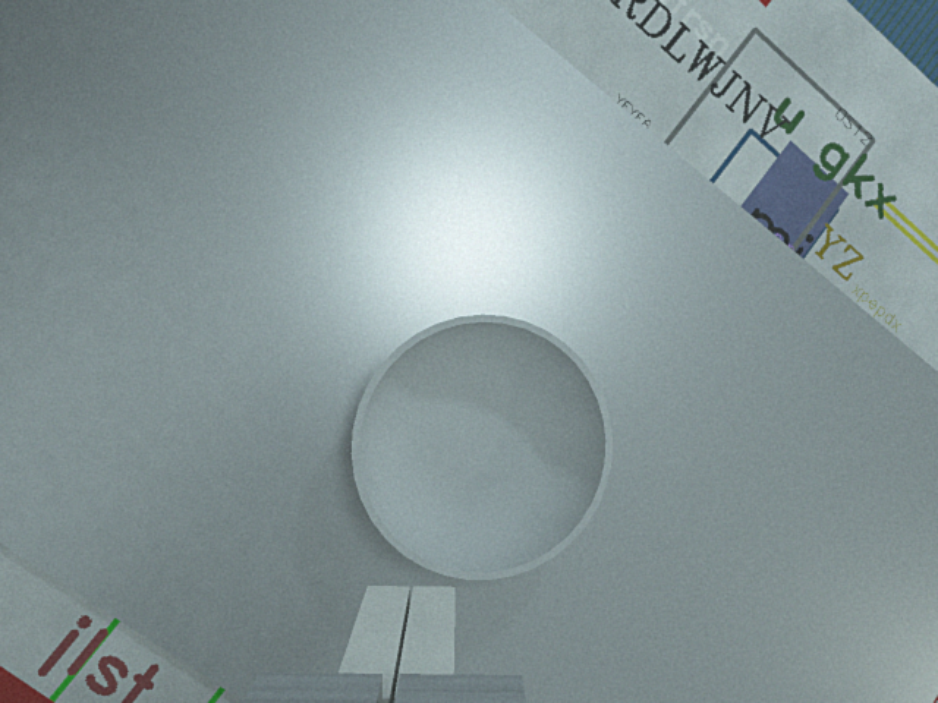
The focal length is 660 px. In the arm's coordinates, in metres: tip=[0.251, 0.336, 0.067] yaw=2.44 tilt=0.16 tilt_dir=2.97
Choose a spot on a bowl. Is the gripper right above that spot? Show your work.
Bowl: at (481, 447)
Spot straight below the gripper: (393, 507)
Offset right in the picture ≈ 0.037 m
Offset up in the picture ≈ 0.024 m
Picture right, in the arm's axes = (cos(yaw), sin(yaw)) = (cos(2.44), sin(2.44)) = (-0.764, 0.645)
Picture up, in the arm's axes = (-sin(yaw), cos(yaw)) = (-0.645, -0.764)
Move = offset right * picture right + offset up * picture up = 0.037 * (-0.764, 0.645) + 0.024 * (-0.645, -0.764) = (-0.044, 0.006) m
New position = tip + move = (0.251, 0.336) + (-0.044, 0.006) = (0.207, 0.342) m
Distance to move = sqrt((-0.044)^2 + 0.006^2) = 0.044 m
Lined up (within 0.02 m)? 0.044 >= 0.02, so no
